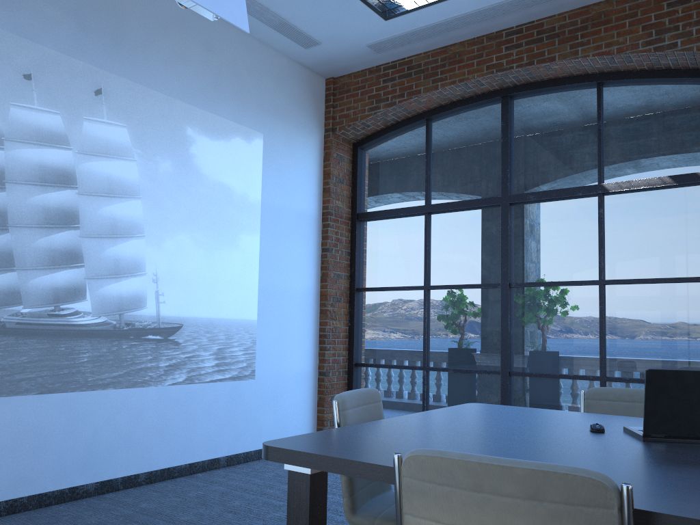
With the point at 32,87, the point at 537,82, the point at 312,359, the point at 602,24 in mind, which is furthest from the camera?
the point at 312,359

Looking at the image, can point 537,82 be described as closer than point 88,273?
No

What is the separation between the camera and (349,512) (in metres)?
2.68

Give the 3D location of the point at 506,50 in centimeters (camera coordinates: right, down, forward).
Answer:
(142, -215, 550)

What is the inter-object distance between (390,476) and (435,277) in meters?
4.58

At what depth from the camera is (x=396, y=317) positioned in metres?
6.50

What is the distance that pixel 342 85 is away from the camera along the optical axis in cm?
658

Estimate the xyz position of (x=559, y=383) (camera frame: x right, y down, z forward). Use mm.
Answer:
(1882, 873, 5442)

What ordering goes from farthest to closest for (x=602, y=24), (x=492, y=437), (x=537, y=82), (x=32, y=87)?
(x=537, y=82), (x=602, y=24), (x=32, y=87), (x=492, y=437)

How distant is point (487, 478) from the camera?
1.38 m

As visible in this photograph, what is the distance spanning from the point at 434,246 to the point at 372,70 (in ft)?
6.46

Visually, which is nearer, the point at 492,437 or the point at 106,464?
the point at 492,437

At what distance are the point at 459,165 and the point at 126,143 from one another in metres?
3.23

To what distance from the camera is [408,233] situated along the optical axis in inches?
255

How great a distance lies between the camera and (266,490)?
460cm

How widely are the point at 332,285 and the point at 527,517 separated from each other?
17.2 ft

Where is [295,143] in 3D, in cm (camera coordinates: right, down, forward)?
(-56, -147, 625)

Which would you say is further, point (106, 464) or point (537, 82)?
point (537, 82)

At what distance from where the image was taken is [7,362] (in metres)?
3.88

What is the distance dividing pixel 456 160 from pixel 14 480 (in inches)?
186

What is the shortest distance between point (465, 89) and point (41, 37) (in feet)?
12.2

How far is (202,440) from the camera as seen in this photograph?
515cm

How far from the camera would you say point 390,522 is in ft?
8.59
